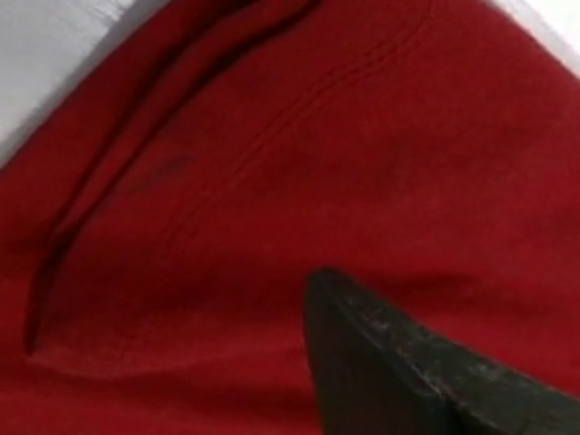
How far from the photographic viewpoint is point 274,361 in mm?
228

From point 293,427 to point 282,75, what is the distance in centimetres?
13.2

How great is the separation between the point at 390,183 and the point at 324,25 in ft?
0.185

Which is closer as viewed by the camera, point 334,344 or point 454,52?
point 334,344

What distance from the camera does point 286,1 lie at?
14.1 cm

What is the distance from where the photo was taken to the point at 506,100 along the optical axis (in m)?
0.187

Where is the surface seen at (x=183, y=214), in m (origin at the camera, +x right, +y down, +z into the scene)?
(-0.025, -0.001, 0.185)

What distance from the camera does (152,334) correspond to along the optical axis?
0.188 m

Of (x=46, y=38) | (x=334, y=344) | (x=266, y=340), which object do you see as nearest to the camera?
(x=334, y=344)

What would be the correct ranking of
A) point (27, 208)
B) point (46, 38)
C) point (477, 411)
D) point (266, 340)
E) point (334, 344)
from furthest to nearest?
point (266, 340) > point (27, 208) > point (46, 38) > point (334, 344) > point (477, 411)

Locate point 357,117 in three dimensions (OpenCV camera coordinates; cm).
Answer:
(1.4, -2.1, 17.5)

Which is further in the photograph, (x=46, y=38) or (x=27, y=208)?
(x=27, y=208)

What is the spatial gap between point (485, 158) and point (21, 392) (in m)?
0.135

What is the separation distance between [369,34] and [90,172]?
0.067m

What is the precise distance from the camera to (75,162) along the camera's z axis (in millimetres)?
173

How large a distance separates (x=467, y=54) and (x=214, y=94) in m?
0.054

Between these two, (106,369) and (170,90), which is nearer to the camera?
(170,90)

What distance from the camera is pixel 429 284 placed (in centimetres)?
22.4

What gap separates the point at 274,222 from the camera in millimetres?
193

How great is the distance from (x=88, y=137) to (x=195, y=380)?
0.286ft

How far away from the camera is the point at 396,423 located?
100mm

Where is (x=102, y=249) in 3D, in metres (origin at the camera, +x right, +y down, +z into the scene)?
(-0.044, 0.008, 0.185)

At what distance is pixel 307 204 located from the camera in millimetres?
191
